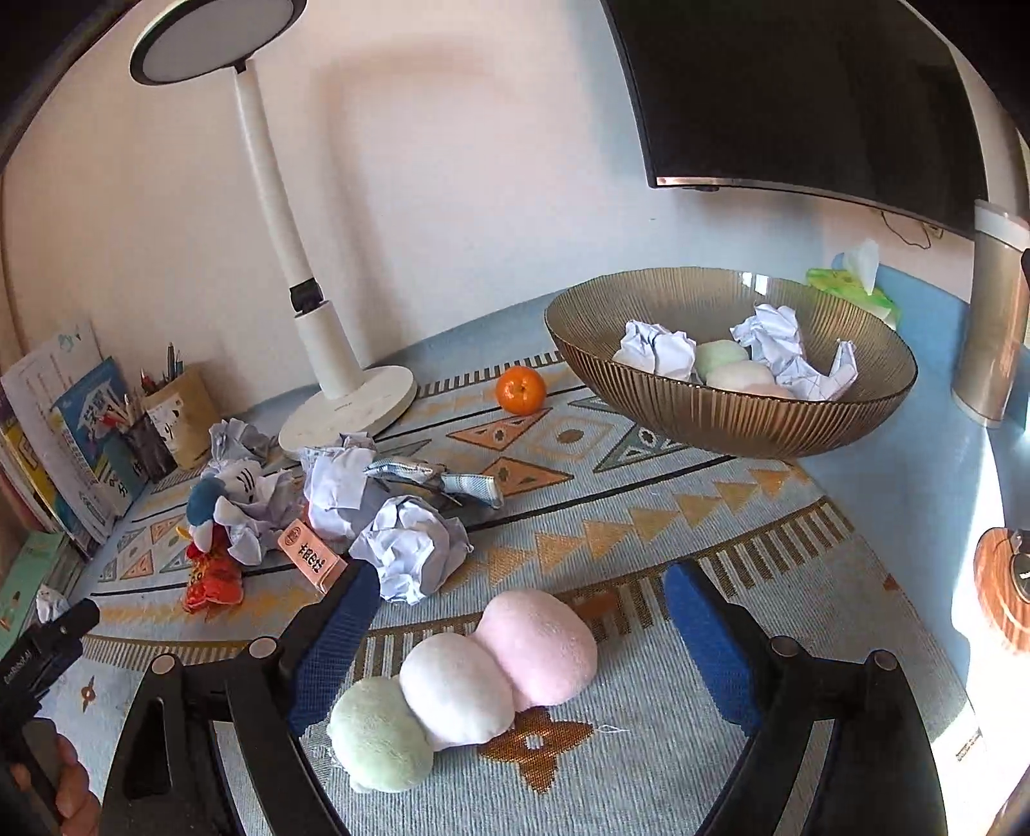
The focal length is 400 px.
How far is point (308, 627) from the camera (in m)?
0.074
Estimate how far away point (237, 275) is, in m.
0.361
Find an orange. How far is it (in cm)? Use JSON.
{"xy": [520, 390], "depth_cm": 29.4}
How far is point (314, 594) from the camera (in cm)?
20.7
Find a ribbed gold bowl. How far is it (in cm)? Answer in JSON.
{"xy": [709, 418], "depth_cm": 16.0}
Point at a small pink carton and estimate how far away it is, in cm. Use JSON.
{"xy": [309, 560], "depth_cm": 17.3}
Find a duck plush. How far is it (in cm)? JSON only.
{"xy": [226, 502], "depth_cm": 20.4}
